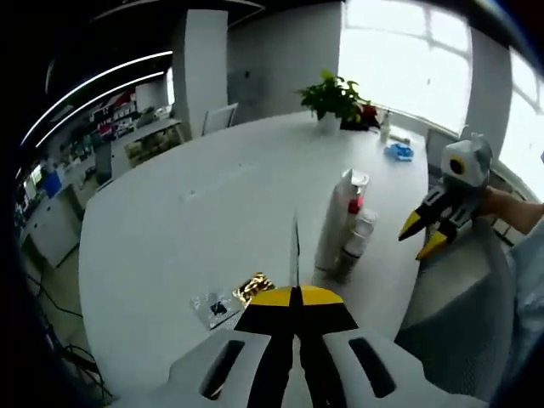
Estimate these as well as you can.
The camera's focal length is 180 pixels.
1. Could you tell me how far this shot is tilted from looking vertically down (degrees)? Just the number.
52
